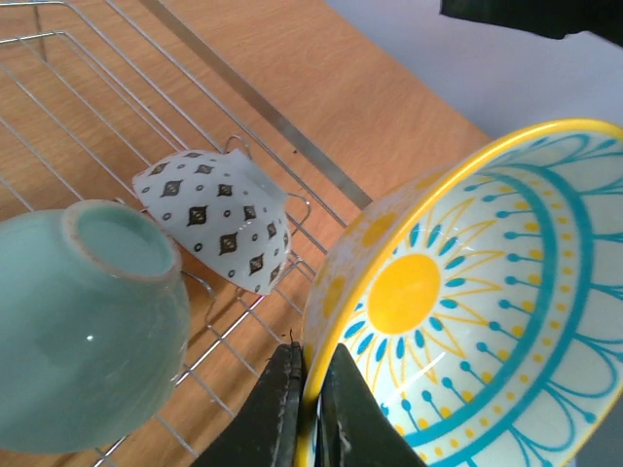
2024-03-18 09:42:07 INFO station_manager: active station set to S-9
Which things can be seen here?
Bowls, a wire rack and dark gripper fingers

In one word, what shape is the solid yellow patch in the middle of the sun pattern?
Round

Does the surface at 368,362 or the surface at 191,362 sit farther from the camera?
surface at 191,362

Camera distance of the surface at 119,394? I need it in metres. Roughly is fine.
0.15

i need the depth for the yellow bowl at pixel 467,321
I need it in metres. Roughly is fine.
0.17

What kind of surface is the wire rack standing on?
It is standing on a brown, wood-like surface.

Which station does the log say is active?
Station S-9

